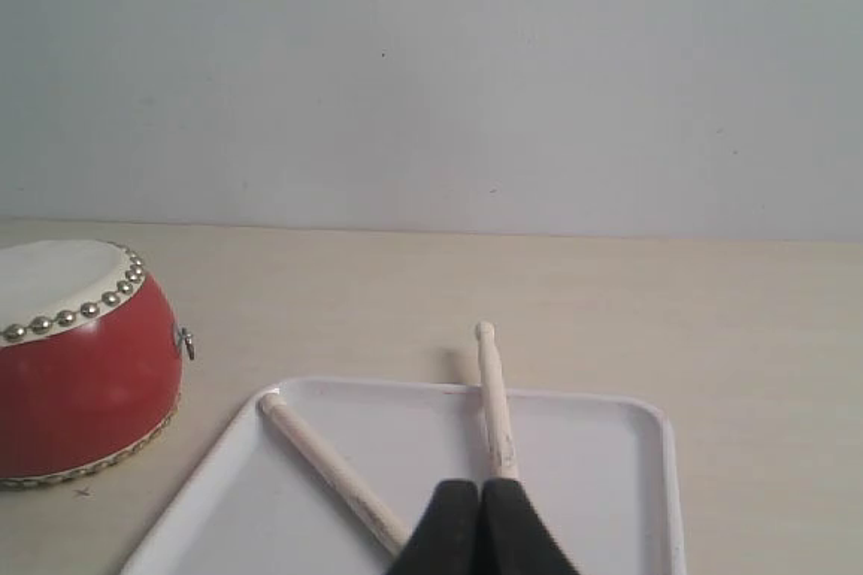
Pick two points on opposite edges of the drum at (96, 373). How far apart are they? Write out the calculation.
Actual size ≈ 12.5 cm
Edges: (96, 241), (96, 471)
Size in the image = 471 - 241 = 230 px
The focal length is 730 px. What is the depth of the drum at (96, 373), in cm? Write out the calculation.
Depth = focal length × actual size / size in the image = 730 × 12.5 / 230 = 39.7 cm
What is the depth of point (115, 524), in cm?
38.9
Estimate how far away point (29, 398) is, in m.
0.35
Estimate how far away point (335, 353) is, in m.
0.52
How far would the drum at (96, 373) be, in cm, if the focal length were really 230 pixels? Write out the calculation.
Depth = focal length × actual size / size in the image = 230 × 12.5 / 230 = 12.5 cm
